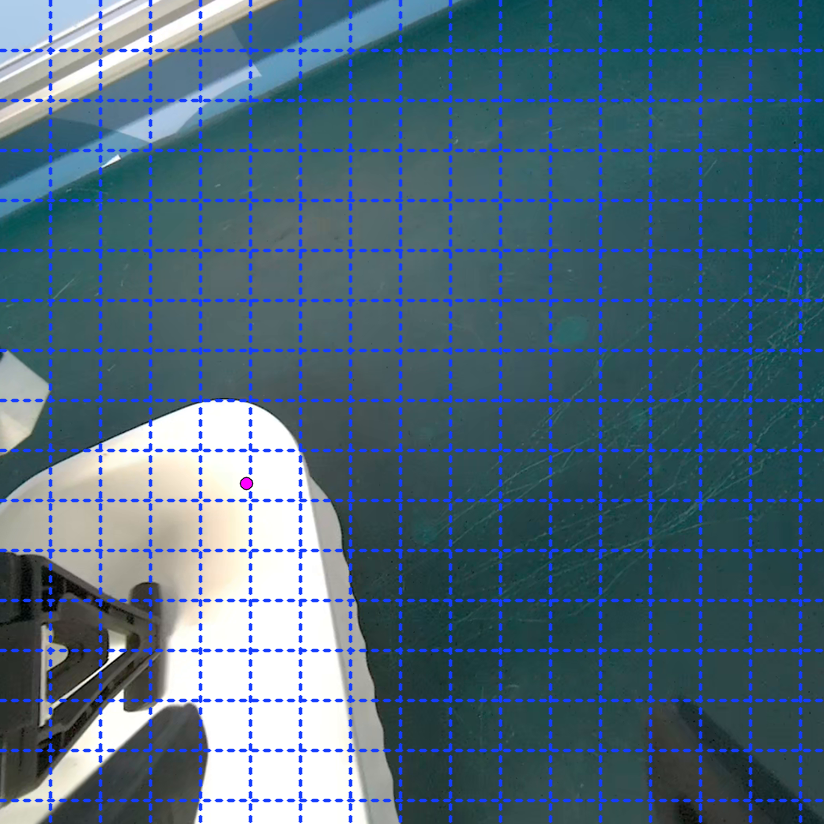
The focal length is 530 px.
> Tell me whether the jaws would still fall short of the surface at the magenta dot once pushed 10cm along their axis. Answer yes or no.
yes
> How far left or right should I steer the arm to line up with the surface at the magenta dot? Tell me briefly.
Probably 8cm to the left.
